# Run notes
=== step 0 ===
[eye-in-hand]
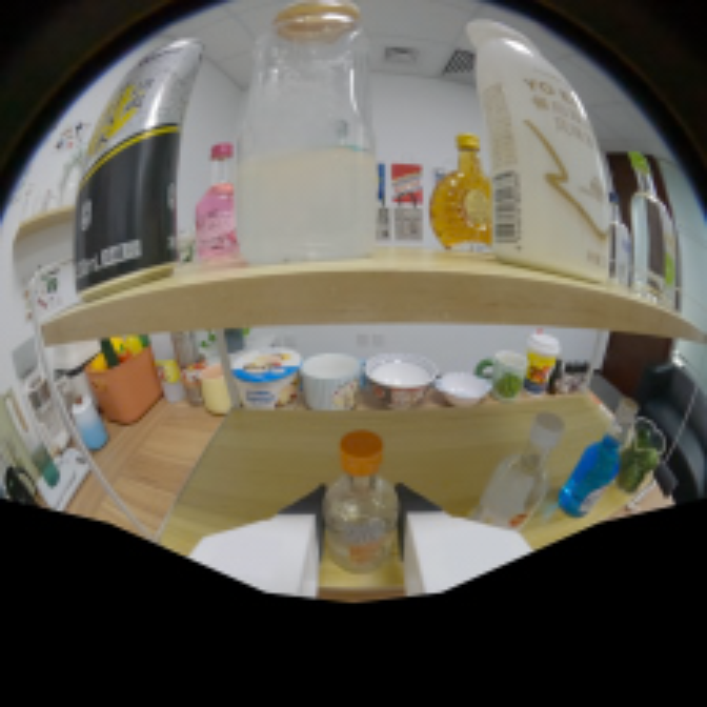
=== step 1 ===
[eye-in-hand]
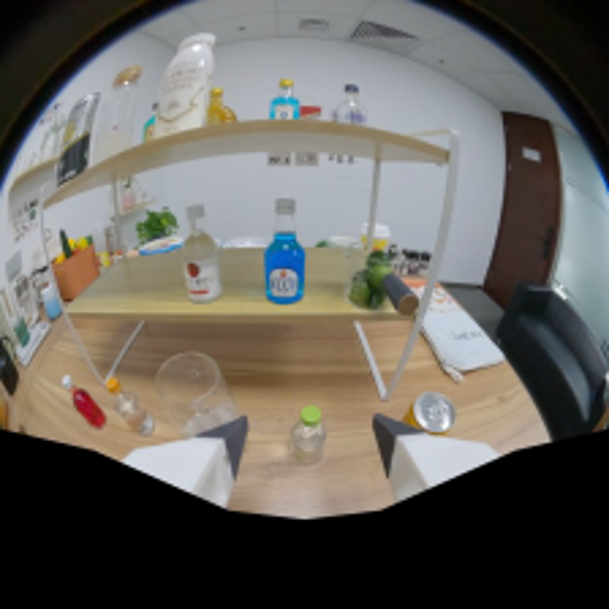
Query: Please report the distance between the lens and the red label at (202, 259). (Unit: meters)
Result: 0.207
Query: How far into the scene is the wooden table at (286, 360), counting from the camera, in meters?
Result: 0.388
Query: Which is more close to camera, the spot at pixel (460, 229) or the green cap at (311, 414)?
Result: green cap at (311, 414)
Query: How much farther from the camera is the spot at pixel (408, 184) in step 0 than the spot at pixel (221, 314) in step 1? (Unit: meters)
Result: 1.349
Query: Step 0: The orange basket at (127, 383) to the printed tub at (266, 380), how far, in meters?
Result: 0.343
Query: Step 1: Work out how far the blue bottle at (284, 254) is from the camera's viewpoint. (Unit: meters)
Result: 0.209
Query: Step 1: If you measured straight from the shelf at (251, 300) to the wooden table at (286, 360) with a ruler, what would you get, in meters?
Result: 0.178
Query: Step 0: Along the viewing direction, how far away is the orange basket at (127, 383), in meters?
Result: 0.453
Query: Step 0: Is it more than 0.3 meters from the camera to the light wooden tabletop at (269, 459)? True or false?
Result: false
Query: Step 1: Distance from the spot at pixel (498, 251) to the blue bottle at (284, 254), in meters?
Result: 3.060
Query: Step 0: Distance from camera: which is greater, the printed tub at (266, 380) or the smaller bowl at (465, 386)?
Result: smaller bowl
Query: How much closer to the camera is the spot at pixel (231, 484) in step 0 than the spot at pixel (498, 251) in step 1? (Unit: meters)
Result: 1.872
